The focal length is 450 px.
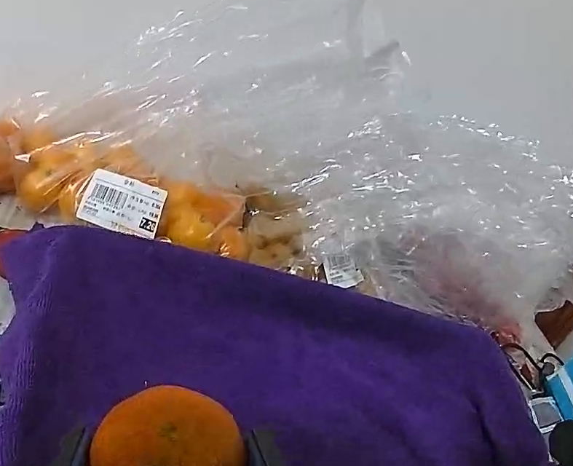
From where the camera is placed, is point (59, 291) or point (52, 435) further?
point (59, 291)

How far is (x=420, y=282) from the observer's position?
1.128ft

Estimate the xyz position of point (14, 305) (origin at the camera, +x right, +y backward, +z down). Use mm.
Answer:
(-139, -199, 34)

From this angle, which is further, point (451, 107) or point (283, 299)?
point (451, 107)

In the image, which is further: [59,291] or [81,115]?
[81,115]

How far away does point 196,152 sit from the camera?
0.30 meters

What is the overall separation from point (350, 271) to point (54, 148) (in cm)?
22.3

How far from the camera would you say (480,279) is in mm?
342

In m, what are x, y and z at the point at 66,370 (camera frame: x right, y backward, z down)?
(-0.089, -0.161, 0.055)

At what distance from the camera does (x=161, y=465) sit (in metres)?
0.09

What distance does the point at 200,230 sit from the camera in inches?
11.01

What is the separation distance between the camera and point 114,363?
19.0 cm

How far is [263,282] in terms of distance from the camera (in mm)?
261

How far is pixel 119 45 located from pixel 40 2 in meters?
0.07

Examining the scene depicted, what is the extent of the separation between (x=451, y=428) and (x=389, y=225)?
0.15 meters

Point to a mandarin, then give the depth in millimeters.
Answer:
(167, 461), 89 millimeters

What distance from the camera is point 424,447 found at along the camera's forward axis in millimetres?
246

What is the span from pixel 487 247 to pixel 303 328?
0.522 ft
